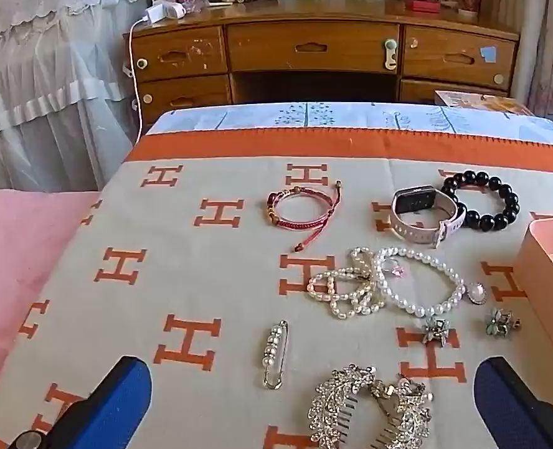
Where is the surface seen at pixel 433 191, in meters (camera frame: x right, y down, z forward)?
(0.149, -0.033, 0.344)

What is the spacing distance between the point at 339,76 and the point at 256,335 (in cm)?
97.0

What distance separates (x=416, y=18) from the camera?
0.89m

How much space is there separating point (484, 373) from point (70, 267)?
0.36 metres

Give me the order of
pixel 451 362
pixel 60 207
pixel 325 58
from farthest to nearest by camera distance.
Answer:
pixel 325 58
pixel 60 207
pixel 451 362

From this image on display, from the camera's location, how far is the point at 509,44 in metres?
0.84

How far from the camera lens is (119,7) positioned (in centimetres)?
110.3

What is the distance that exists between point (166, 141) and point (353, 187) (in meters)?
0.28

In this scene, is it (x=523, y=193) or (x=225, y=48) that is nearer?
(x=523, y=193)

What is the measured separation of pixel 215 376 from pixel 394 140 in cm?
36.0

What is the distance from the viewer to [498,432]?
0.08 metres

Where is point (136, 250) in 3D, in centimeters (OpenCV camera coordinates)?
(-13.4, 2.3, 35.0)

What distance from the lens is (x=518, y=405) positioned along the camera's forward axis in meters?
0.07

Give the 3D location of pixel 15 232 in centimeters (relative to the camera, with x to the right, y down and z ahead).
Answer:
(-51.2, 0.6, 62.3)

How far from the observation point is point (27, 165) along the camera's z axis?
128.8cm

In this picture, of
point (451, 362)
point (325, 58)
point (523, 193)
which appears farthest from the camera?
point (325, 58)

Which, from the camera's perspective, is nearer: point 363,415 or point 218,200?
point 363,415

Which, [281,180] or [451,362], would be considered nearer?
[451,362]

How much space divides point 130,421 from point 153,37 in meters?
1.19

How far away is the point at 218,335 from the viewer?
0.883ft

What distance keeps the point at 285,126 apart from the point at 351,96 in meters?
0.67

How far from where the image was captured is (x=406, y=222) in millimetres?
344

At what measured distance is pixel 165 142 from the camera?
521 mm
